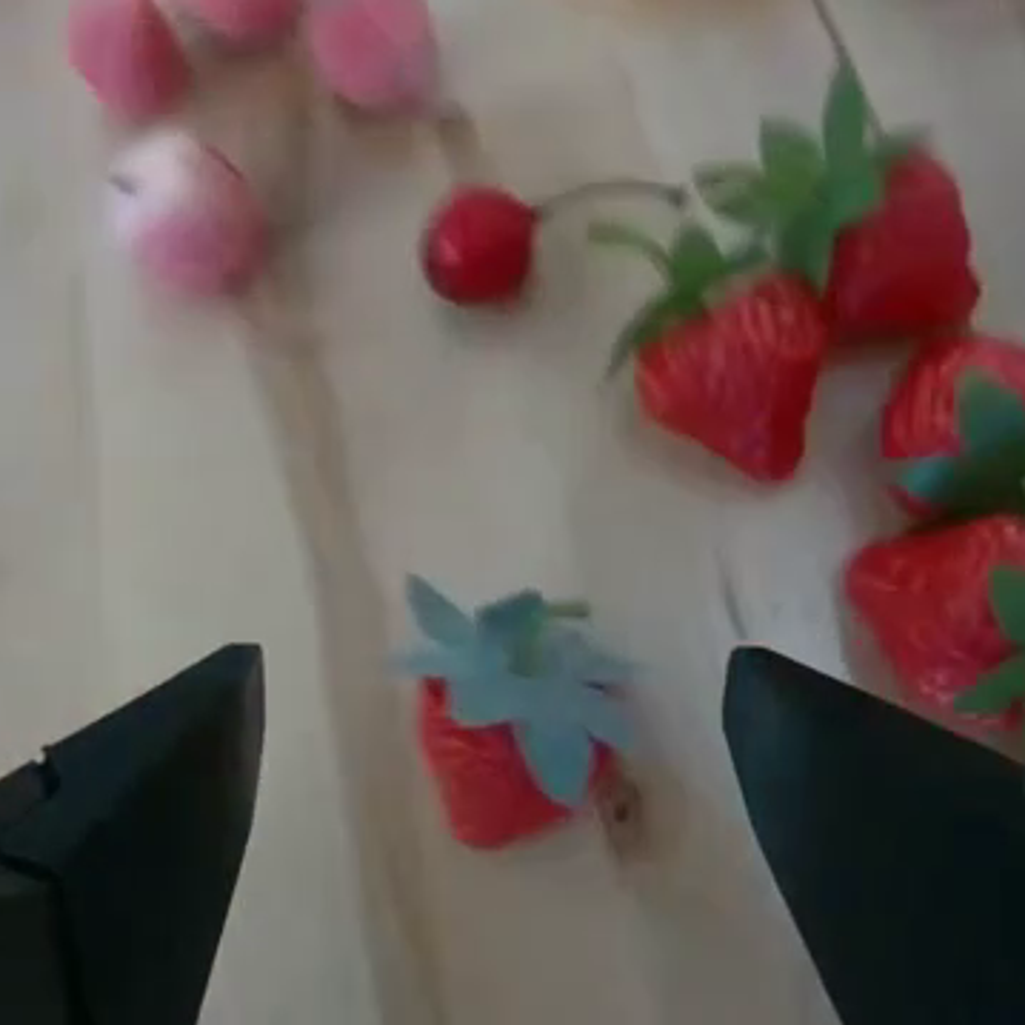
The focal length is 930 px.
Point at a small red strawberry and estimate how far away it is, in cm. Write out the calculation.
Position in the image: (852, 201)
Edge pixels: (804, 273), (929, 153)
Apparent span = √((929 − 804)² + (273 − 153)²) = 173 px
True span ≈ 2.9 cm
Distance = focal length × true span ÷ apparent span = 930 × 2.9 ÷ 173 = 15.6 cm
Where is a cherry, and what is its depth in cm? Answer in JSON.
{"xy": [483, 224], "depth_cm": 17.4}
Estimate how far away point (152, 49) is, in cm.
21.4
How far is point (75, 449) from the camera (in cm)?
20.3
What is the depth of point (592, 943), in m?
0.152
